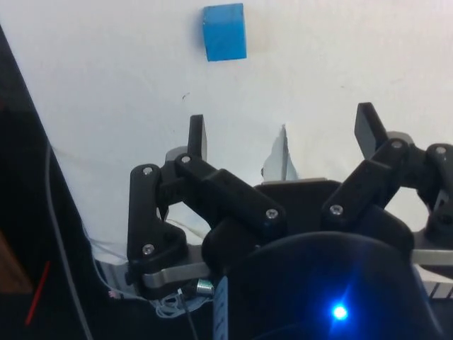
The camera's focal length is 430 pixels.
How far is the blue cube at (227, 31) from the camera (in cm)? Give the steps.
Actual size ≈ 4.8 cm
Edge pixels: (203, 34), (244, 30)
Size in the image = √((244 − 203)² + (34 − 30)²) = 41 px
Depth = focal length × actual size ÷ size in the image = 430 × 4.8 ÷ 41 = 50.3 cm
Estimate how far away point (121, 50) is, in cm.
58.5
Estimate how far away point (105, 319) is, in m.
1.051
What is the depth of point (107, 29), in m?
0.564
